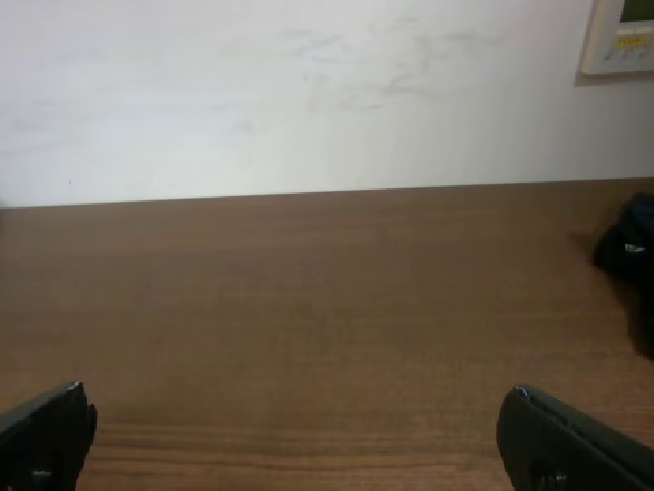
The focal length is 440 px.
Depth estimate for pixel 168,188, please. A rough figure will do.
0.62 meters

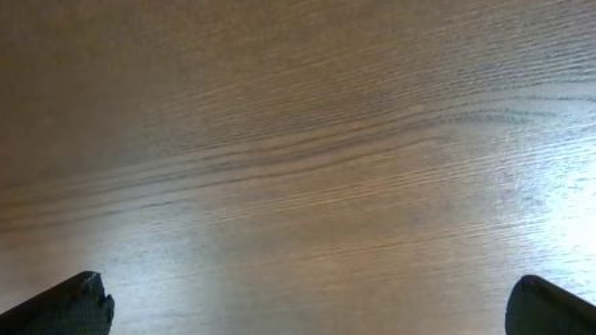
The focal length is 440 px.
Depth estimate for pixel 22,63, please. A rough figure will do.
0.29 meters

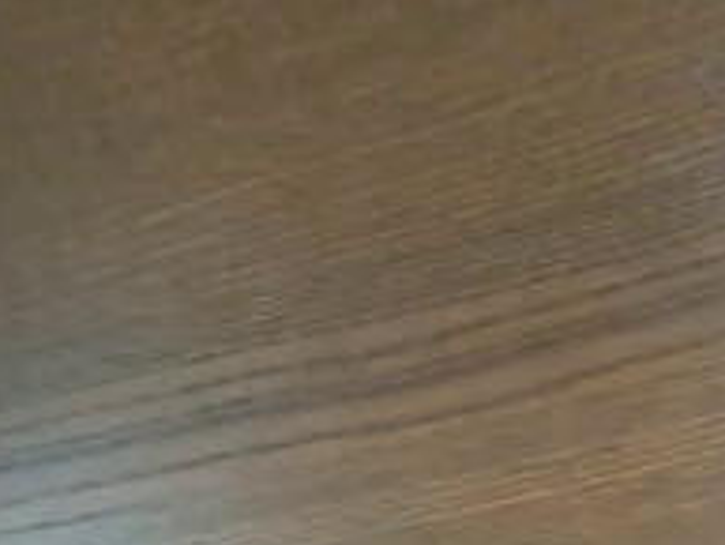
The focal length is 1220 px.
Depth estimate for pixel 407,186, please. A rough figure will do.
0.28 meters

